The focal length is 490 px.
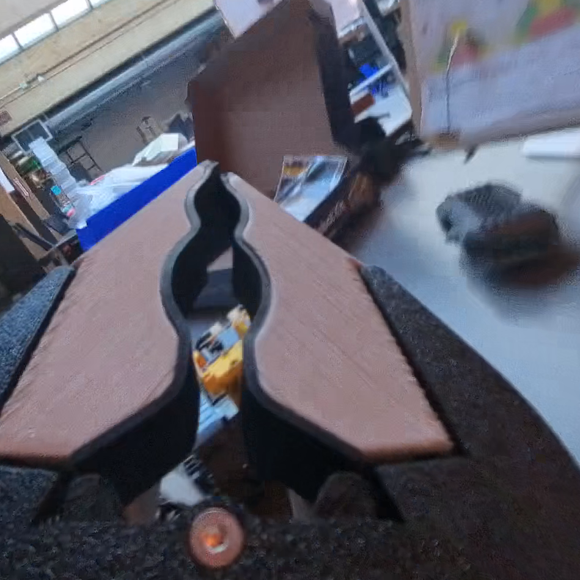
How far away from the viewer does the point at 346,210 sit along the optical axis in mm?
612

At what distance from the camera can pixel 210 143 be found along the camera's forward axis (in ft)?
2.81

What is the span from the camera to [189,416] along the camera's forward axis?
79mm

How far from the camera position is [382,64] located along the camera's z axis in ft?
14.27

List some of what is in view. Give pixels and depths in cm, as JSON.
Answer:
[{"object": "yellow toy", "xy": [220, 354], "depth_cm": 28.9}, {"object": "black tyre", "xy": [497, 223], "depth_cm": 37.3}]

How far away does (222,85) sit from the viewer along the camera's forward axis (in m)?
0.83

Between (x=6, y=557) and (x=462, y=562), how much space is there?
46 mm

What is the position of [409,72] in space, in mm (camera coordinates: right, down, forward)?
(122, -237, 523)

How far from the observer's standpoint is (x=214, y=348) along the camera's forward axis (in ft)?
1.00

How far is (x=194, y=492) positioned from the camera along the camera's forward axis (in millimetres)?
360

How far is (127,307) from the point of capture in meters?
0.08

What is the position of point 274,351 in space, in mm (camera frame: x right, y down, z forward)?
(-4, 9, 81)
